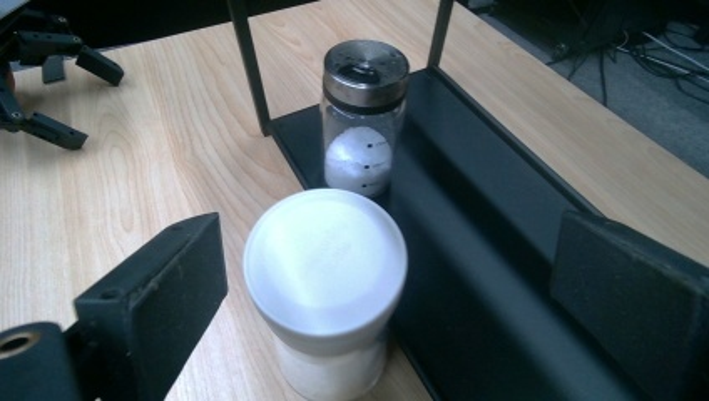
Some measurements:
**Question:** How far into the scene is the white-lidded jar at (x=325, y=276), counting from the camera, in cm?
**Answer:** about 12.5 cm

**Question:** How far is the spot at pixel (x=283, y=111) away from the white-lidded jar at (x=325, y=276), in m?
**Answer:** about 0.291 m

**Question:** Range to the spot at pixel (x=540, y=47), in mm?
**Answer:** about 1645 mm

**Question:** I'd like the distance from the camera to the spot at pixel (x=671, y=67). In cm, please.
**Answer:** about 159.7 cm

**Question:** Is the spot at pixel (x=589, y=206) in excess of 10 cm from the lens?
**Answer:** yes

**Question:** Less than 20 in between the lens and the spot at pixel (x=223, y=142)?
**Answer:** yes

